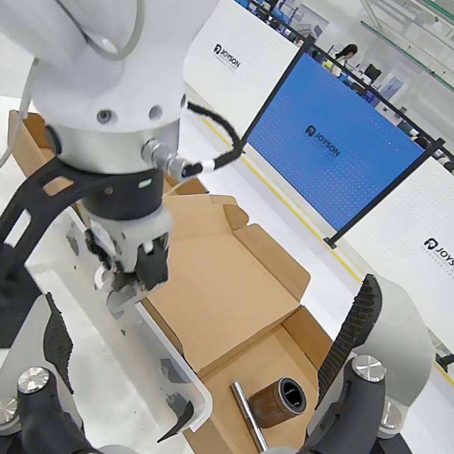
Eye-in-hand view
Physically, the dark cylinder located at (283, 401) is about 7cm in length.
